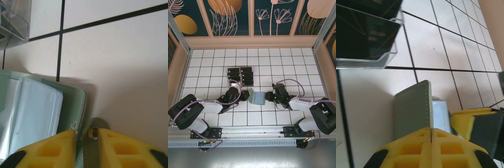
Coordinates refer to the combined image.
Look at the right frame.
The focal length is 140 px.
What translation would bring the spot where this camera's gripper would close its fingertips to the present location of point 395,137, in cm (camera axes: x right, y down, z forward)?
(-3.4, 2.4, 6.0)

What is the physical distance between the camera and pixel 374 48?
0.463 ft

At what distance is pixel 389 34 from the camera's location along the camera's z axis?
140 millimetres

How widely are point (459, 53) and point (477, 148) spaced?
28.9 centimetres

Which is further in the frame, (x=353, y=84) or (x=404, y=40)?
(x=404, y=40)

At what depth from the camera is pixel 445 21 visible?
1.061ft

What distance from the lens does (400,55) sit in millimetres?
196

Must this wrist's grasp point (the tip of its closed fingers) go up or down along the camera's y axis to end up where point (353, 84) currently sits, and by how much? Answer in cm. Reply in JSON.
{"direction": "up", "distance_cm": 3.5}

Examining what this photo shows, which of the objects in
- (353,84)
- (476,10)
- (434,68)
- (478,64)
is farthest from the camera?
(476,10)

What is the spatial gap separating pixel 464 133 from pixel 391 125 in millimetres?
95

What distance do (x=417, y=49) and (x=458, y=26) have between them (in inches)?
8.21

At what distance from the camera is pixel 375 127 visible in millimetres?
143

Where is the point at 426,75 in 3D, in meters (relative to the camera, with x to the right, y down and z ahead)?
(0.011, -0.013, 0.220)

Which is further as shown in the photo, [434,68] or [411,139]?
[434,68]

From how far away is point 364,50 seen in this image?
136 millimetres

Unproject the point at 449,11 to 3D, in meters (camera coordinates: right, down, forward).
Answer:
(0.078, -0.188, 0.357)

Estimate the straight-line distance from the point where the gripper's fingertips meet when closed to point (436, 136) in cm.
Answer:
1.7

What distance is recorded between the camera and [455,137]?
75mm

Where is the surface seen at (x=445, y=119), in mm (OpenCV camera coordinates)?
(34, 47, 182)

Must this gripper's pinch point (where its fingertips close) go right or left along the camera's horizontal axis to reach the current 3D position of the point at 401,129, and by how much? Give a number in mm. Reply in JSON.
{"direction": "left", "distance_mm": 25}

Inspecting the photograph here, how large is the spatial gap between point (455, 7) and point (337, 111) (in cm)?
40.5

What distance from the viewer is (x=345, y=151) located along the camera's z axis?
0.120 metres

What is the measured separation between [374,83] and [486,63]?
0.393 meters

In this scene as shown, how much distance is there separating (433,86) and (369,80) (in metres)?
0.103

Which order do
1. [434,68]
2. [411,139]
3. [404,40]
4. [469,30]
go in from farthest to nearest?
[469,30], [434,68], [404,40], [411,139]

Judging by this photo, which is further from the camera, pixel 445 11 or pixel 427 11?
pixel 445 11

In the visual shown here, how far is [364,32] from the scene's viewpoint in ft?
0.407
